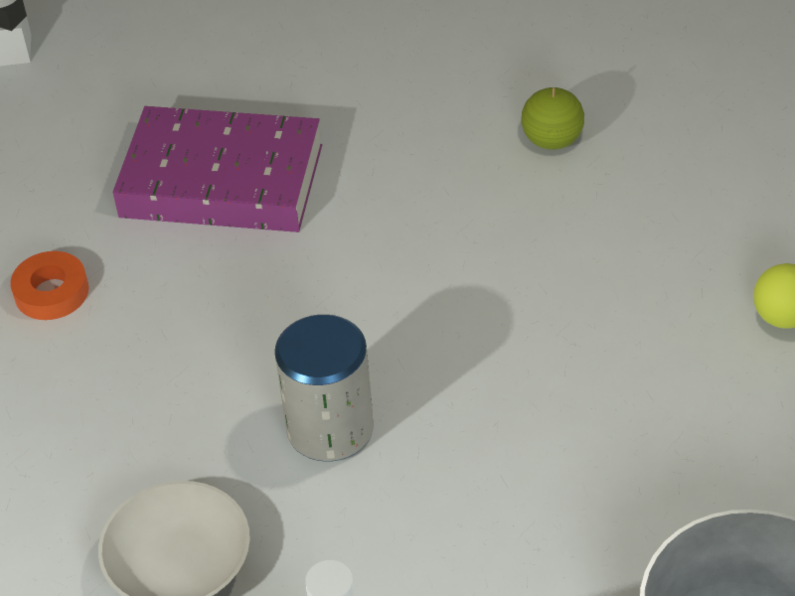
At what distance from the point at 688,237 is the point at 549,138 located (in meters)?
0.166

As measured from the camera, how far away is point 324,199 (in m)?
1.674

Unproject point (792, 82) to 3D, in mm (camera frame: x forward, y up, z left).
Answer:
(1754, 215, -395)

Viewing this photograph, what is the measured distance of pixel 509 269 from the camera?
5.258ft

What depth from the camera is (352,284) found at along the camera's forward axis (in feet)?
5.247

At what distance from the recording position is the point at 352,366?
139.3cm

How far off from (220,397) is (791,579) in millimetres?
504

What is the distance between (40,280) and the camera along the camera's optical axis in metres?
1.615

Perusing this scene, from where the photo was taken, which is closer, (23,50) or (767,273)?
(767,273)

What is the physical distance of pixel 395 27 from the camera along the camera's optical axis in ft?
6.035

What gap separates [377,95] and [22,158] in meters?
0.358

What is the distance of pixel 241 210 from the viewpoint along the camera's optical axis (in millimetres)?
1636

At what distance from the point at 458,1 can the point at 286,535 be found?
0.692 metres

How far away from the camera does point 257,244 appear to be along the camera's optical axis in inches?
64.49

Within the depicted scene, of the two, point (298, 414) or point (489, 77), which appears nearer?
point (298, 414)

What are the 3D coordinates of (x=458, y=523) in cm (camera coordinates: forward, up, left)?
(141.9, -18.3, -4.9)

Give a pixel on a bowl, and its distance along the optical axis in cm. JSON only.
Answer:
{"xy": [174, 541], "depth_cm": 141.6}

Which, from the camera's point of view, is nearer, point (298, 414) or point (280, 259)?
point (298, 414)
